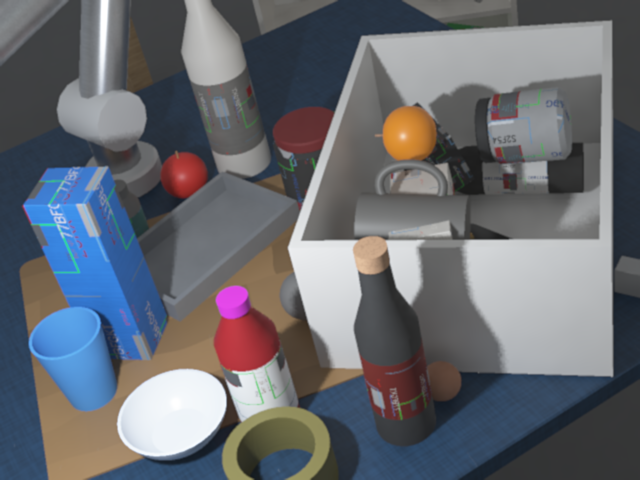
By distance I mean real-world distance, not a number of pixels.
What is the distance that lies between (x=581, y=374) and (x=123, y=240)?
492mm

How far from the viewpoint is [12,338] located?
1238mm

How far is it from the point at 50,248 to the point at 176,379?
0.190 meters

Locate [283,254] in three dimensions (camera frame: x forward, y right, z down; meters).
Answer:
(1.259, -0.045, 0.018)

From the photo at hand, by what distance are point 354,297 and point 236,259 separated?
26.0 cm

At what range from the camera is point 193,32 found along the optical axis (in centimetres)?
128.0

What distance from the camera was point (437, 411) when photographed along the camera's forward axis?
1030 mm

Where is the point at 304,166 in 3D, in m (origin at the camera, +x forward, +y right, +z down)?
(1.251, -0.019, -0.089)

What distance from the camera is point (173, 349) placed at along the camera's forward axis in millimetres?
1167

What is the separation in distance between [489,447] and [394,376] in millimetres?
127

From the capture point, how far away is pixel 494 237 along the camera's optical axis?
1.193 m

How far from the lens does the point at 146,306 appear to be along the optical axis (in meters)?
1.149

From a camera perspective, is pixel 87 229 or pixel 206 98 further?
pixel 206 98

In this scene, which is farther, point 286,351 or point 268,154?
point 268,154

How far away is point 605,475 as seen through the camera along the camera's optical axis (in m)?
1.960

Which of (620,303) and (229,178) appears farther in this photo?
(229,178)

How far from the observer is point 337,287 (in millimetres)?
1018
